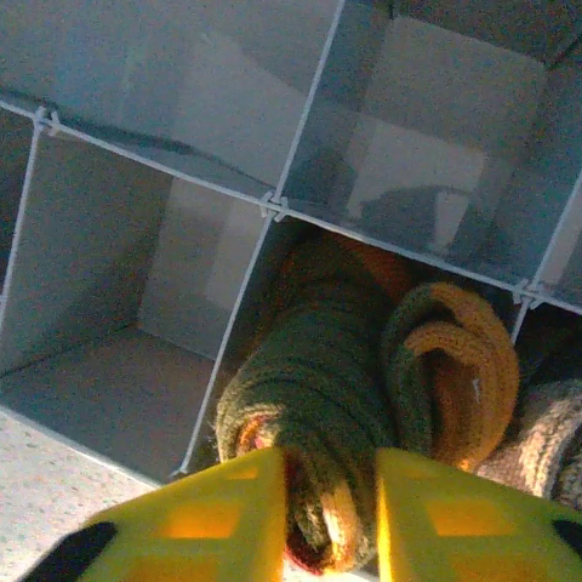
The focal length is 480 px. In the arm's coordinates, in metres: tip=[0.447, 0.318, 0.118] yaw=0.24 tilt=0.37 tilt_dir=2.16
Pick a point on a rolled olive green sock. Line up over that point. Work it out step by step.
Rolled olive green sock: at (320, 401)
Going straight down, the gripper lands at: (331, 472)
Gap right in the image ≈ -0.003 m
Gap up in the image ≈ 0.014 m
Image right, in the arm's axes = (cos(yaw), sin(yaw)) = (cos(0.24), sin(0.24)) = (0.971, 0.238)
Image up, in the arm's axes = (-sin(yaw), cos(yaw)) = (-0.238, 0.971)
Move = gap right × image right + gap up × image up = -0.003 × (0.971, 0.238) + 0.014 × (-0.238, 0.971) = (-0.006, 0.013) m
Goal = tip + move = (0.447, 0.318) + (-0.006, 0.013) = (0.441, 0.331) m
Distance to move = √((-0.006)² + 0.013²) = 0.014 m
Already lined up (within 0.02 m)? 0.014 < 0.02, so yes
